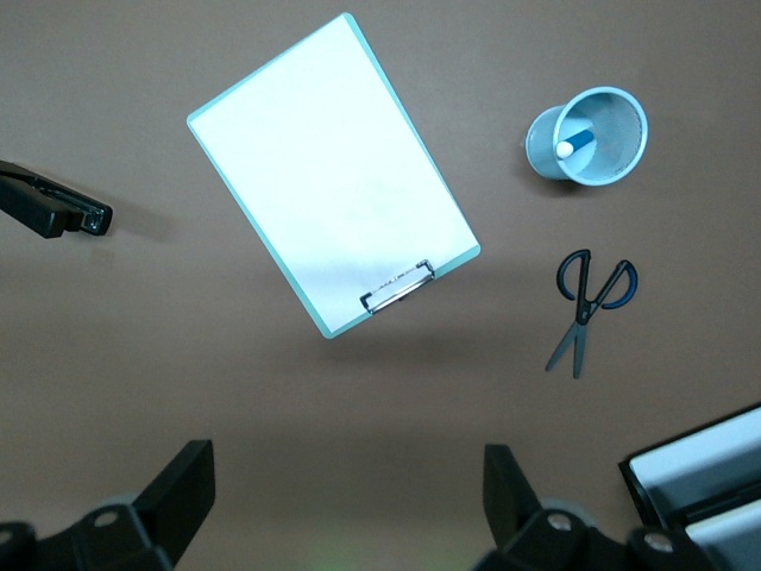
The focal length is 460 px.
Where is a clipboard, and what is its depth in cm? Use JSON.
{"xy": [318, 151], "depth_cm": 53.2}
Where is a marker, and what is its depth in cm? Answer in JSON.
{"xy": [566, 148], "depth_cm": 41.7}
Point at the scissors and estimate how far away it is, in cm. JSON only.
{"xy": [585, 308], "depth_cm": 56.1}
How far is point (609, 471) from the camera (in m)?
0.610
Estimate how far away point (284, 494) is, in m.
0.626
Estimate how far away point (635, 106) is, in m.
0.423
